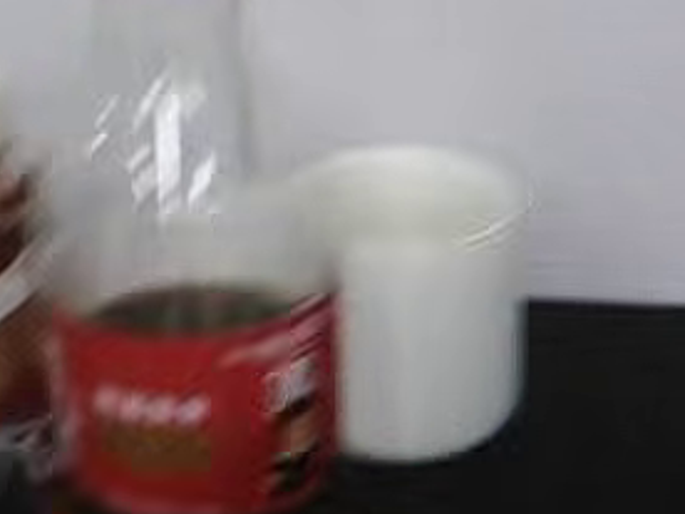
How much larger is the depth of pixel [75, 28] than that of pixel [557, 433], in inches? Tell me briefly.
by 4.0 inches
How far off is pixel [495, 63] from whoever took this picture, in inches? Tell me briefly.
21.4 inches from the camera.
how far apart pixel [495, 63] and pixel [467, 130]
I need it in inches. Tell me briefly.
1.4 inches or so.
